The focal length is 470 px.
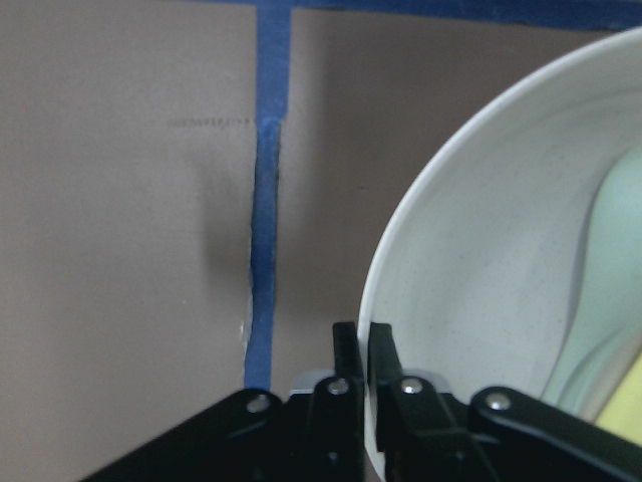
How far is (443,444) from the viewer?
0.274ft

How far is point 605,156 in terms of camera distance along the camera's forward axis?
0.506 feet

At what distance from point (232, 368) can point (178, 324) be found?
0.087 ft

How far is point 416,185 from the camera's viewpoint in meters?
0.155

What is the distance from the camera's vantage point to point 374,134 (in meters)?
0.151

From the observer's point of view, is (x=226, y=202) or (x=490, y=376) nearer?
(x=226, y=202)

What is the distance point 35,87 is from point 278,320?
0.351 feet

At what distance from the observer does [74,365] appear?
173mm

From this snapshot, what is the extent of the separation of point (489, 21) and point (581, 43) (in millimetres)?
30

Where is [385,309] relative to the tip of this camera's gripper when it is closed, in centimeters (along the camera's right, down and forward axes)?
(0.8, -1.4, 0.6)

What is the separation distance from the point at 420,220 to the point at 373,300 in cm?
3.1

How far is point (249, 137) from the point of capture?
0.487 ft

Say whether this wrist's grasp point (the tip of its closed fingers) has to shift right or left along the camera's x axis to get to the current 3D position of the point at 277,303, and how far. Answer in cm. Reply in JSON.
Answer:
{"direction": "left", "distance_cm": 3.0}

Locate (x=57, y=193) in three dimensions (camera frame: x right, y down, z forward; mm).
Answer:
(-87, -15, 150)

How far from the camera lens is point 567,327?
17.8cm

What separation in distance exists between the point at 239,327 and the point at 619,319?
13.9cm

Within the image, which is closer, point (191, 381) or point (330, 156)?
point (330, 156)

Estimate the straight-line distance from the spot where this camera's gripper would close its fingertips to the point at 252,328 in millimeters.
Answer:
42

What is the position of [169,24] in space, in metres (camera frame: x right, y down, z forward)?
(-0.046, -0.062, 0.135)

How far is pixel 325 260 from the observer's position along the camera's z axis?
0.165m

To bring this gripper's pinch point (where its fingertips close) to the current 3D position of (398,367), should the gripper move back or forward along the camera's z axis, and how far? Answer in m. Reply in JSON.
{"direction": "back", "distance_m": 0.034}

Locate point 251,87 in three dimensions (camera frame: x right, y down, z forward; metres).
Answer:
(-0.024, -0.046, 0.143)

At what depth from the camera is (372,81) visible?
0.145m

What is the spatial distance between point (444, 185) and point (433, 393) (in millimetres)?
72
